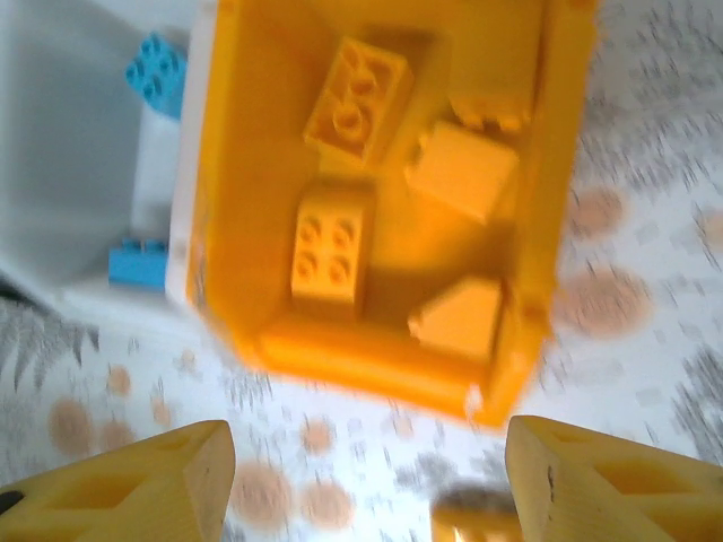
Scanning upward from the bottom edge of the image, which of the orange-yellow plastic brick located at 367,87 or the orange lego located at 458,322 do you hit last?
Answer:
the orange-yellow plastic brick
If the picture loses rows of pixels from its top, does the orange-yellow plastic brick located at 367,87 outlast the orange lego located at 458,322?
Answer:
no
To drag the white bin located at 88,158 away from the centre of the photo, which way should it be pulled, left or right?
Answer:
left
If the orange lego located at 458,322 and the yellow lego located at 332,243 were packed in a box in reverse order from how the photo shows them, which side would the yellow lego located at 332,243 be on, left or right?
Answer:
right
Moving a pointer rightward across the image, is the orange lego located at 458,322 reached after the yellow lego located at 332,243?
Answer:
yes
